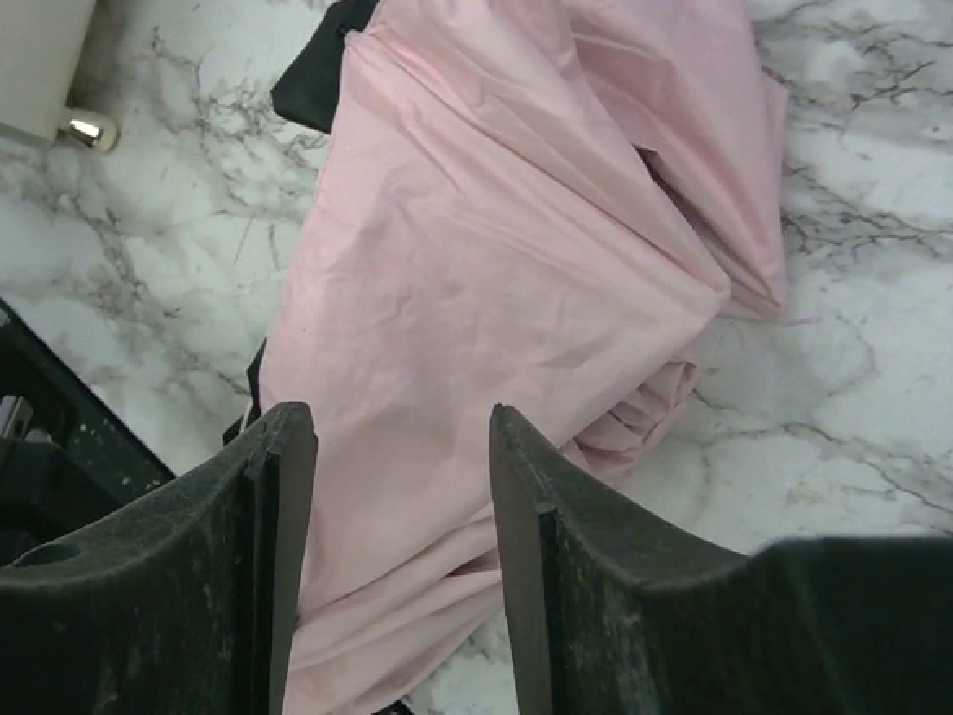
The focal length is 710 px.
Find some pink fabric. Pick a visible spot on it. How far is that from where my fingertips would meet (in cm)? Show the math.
Where the fingertips would meet: at (399, 418), depth ≈ 14.9 cm
Pink fabric: at (543, 225), depth ≈ 20.5 cm
Ahead = object depth − fingertip depth = 20.5 − 14.9 = 5.6 cm
Right of the fingertips ≈ 3.9 cm
Down from the fingertips ≈ -4.9 cm
Total distance = √(ahead² + right² + down²) = √(5.6² + 3.9² + (-4.9)²) = 8.4 cm
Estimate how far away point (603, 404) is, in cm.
21.3
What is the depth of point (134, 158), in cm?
44.7
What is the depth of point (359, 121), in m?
0.215
